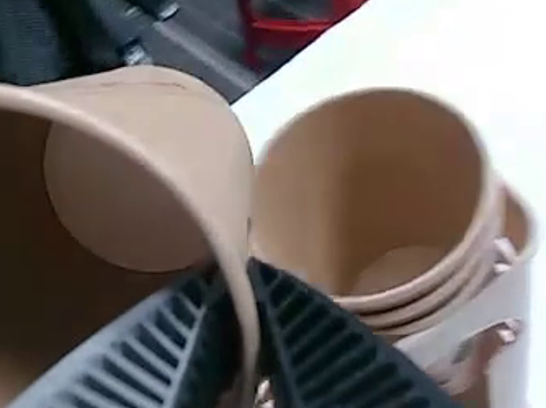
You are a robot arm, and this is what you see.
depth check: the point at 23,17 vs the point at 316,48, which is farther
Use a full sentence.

Comparing how far the point at 23,17 and the point at 316,48 are from the camera, the farther is the point at 23,17.

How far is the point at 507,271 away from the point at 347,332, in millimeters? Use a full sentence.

The actual distance between the point at 507,271 and the point at 347,332 is close to 127 mm.

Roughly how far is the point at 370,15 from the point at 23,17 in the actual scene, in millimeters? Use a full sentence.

The segment joining the point at 370,15 and the point at 23,17 has a length of 317 mm.

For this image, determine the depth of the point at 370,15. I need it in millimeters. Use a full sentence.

Along the camera's viewing axis, the point at 370,15 is 467 mm out.

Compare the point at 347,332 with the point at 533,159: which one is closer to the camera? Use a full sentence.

Of the point at 347,332 and the point at 533,159, the shallower in depth is the point at 347,332.

